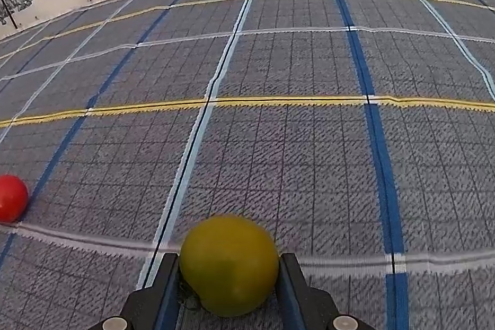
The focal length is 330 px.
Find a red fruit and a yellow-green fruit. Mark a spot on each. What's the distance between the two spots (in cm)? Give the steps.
Red fruit: pixel (5, 196), depth ≈ 16.6 cm
Yellow-green fruit: pixel (229, 255), depth ≈ 10.9 cm
Difference across the image ≈ 13.7 cm
Depth difference = 16.6 - 10.9 = 5.7 cm
Total distance = sqrt(difference across the image^2 + depth difference^2) = sqrt(13.7^2 + 5.7^2) = 14.8 cm
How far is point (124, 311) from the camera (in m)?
0.087
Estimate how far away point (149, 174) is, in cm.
18.0
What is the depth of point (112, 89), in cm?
25.5
